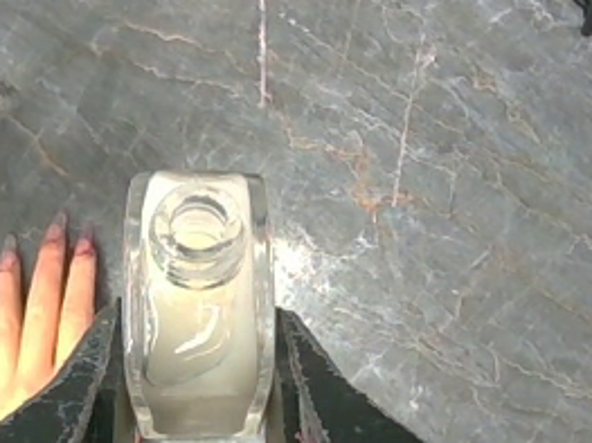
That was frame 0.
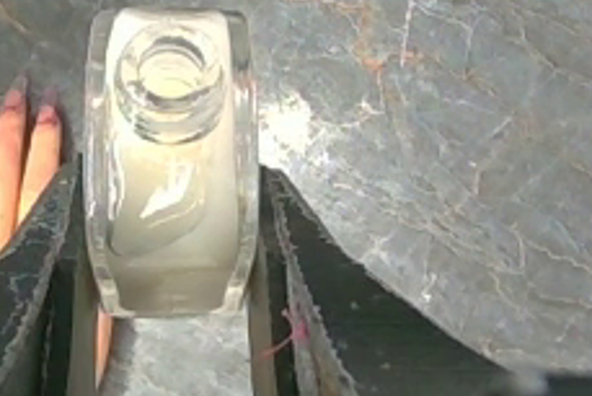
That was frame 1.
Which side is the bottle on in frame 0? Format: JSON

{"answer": "left"}

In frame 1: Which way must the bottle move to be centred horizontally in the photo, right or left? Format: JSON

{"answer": "right"}

